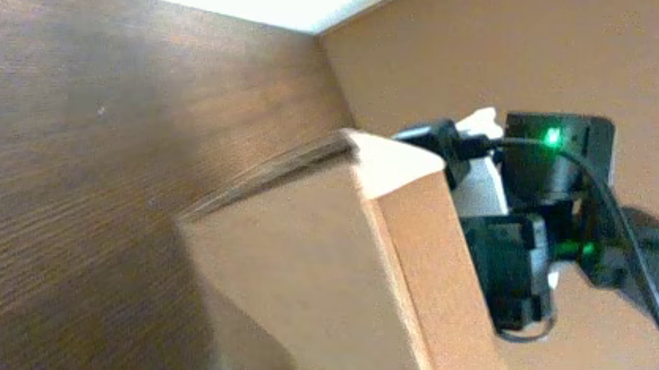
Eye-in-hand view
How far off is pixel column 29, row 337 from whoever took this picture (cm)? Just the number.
17.1
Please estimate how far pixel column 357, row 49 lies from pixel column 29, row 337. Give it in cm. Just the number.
74.7
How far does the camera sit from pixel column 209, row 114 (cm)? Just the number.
37.8
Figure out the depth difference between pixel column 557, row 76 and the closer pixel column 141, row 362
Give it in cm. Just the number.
55.2
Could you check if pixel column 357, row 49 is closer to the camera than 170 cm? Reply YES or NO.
YES
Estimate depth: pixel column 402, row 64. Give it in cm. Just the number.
83.4
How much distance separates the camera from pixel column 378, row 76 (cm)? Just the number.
84.6
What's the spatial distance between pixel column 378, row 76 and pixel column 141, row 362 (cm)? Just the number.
69.6
